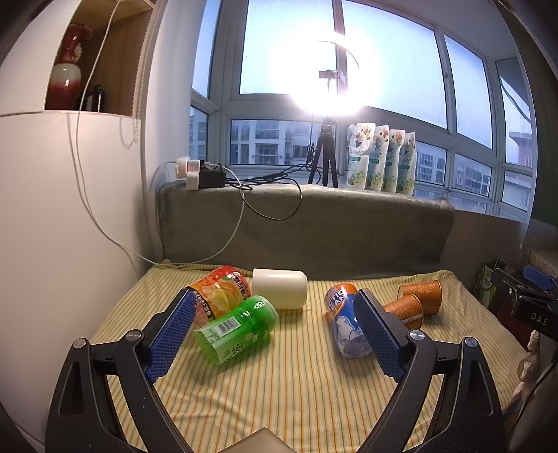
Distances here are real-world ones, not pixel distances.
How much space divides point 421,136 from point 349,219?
1170mm

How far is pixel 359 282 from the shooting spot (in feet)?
1.514

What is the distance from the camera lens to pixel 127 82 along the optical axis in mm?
355

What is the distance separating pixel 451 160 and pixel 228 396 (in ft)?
5.778

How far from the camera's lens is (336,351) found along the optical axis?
282 millimetres

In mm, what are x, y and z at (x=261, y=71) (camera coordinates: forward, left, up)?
(1011, 83, 949)

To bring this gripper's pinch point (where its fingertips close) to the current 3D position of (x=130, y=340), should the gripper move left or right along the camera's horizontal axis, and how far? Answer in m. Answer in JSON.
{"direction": "left", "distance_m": 0.058}

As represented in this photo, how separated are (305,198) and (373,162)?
1.084 feet

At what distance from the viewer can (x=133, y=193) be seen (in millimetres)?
448

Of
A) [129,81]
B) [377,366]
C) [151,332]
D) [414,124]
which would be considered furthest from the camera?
[414,124]

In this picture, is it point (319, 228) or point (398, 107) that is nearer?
point (319, 228)

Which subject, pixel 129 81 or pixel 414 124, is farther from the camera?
pixel 414 124

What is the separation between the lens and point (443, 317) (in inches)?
12.34

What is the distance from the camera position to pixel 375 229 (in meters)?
0.496

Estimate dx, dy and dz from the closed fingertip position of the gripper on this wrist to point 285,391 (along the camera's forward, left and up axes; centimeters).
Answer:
(8.7, -1.3, -16.8)

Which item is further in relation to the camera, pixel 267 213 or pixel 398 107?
pixel 398 107

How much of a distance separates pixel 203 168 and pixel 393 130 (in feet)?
2.054

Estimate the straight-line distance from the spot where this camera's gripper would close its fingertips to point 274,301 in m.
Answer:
0.238

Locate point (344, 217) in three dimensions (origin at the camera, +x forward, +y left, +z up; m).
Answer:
(0.489, -0.164, 0.032)

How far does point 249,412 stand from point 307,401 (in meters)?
0.072

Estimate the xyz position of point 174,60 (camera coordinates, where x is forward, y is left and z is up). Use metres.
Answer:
(0.474, 0.326, 0.556)

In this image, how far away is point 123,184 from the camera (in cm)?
40.5

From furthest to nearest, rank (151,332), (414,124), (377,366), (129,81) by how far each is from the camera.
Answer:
(414,124)
(129,81)
(377,366)
(151,332)

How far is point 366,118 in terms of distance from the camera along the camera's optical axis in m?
1.091

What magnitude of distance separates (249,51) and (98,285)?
138.4 cm

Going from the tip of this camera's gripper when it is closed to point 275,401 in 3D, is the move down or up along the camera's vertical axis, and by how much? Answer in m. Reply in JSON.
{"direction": "down", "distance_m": 0.173}

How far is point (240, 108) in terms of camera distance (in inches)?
42.60
